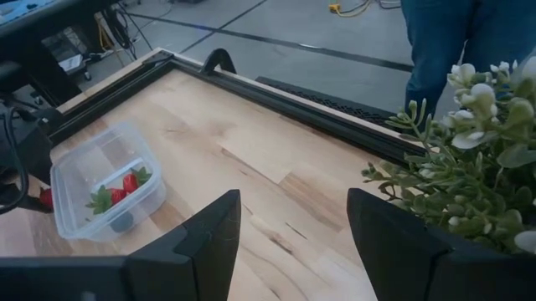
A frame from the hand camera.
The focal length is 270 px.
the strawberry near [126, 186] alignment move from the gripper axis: left 193mm, down 105mm
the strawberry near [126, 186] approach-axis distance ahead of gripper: 211mm
